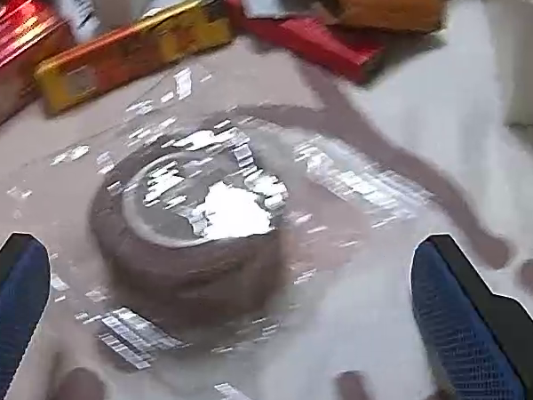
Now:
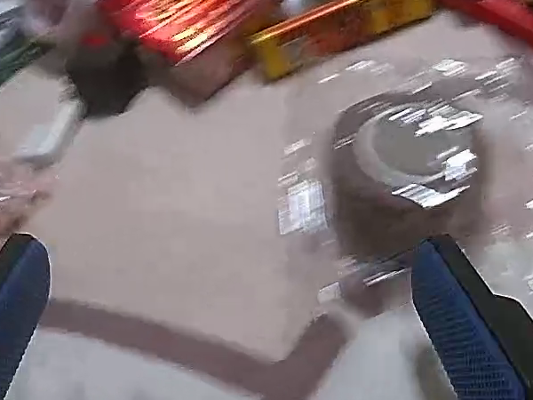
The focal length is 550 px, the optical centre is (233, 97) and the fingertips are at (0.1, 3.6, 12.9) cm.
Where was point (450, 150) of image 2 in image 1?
[223, 188]
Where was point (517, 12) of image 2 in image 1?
[321, 34]
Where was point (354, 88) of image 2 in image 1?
[130, 120]
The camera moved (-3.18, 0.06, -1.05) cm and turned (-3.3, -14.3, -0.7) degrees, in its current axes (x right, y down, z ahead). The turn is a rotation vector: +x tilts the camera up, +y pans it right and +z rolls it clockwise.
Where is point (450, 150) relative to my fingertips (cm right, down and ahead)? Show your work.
In image 1: (223, 188)
Lens distortion: too large to triangulate
Depth ≈ 14.9 cm
Right of the camera ≈ 6.2 cm
Down from the camera ≈ 1.5 cm
From the fingertips = (right, down, depth) − fingertips = (6.2, 1.5, 14.9) − (0.1, 3.6, 12.9) = (6.1, -2.1, 2.0) cm
If I closed now, would that point be between the fingertips? no
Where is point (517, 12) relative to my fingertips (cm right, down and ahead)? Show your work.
In image 1: (321, 34)
Lens distortion: too large to triangulate
Depth ≈ 19.0 cm
Right of the camera ≈ 11.0 cm
Down from the camera ≈ -3.3 cm
From the fingertips = (right, down, depth) − fingertips = (11.0, -3.3, 19.0) − (0.1, 3.6, 12.9) = (10.9, -6.9, 6.1) cm
If I closed now, would that point be between the fingertips? no
